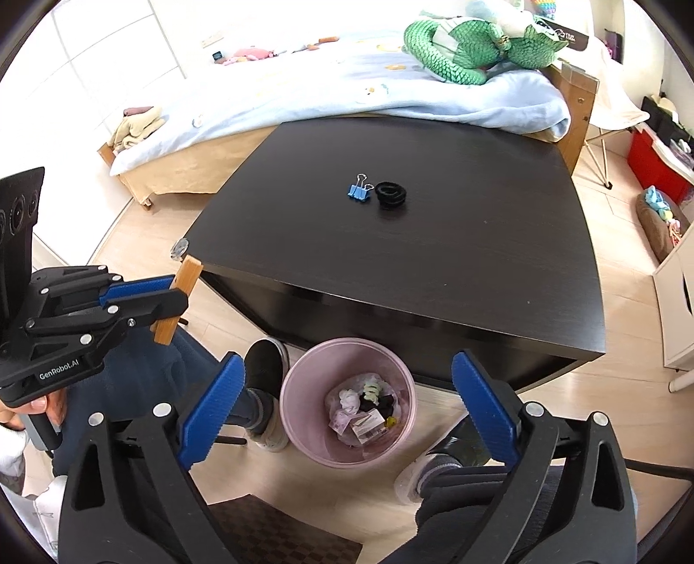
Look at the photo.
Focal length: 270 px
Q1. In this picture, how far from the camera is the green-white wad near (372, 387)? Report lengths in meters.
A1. 0.527 meters

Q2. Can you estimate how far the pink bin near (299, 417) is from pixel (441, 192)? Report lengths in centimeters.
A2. 41.9 centimeters

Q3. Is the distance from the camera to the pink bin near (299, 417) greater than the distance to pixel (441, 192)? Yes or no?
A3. Yes

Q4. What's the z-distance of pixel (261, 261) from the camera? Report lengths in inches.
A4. 12.3 inches

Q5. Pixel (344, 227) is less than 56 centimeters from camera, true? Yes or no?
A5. Yes

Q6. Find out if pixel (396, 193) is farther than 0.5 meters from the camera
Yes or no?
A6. No

